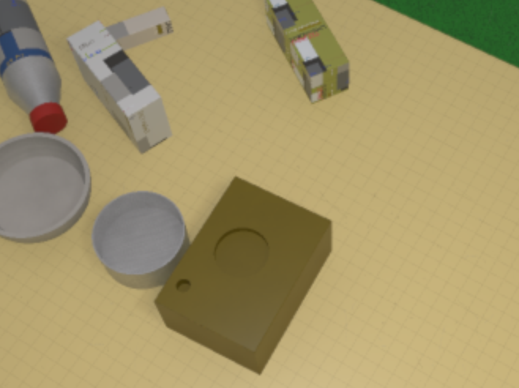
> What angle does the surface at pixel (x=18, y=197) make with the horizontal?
Roughly 0°.
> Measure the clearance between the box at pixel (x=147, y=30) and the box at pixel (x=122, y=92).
Roughly 8 millimeters.
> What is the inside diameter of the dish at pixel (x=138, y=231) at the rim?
Roughly 73 millimeters.
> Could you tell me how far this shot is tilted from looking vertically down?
Roughly 29°.
